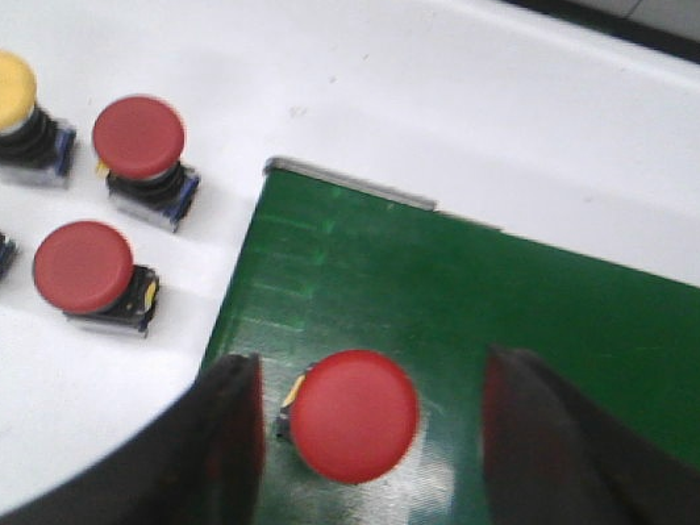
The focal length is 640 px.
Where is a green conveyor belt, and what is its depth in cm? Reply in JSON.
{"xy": [345, 267], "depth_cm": 28.0}
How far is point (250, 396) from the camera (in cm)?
10.9
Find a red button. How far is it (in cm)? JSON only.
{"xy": [357, 408], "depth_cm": 18.6}
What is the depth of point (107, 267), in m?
0.261
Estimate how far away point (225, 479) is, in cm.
9.3
